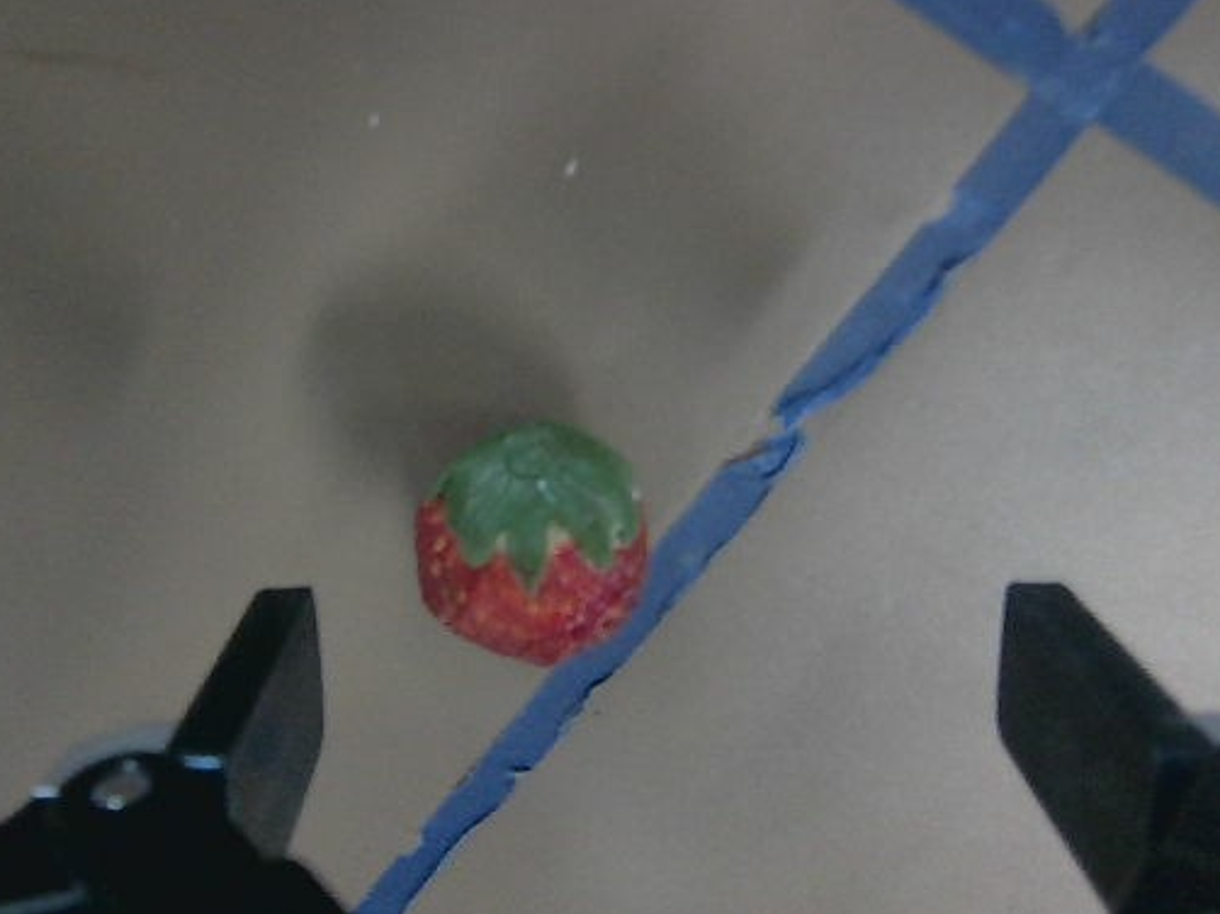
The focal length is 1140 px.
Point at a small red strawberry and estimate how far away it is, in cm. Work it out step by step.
Position in the image: (531, 533)
Edge pixels: (531, 424), (531, 659)
Size in the image = 659 - 424 = 235 px
True size ≈ 3.1 cm
Depth = focal length * true size / size in the image = 1140 * 3.1 / 235 = 15.0 cm
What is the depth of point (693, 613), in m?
0.187
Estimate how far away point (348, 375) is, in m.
0.159
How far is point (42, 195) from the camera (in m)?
0.142
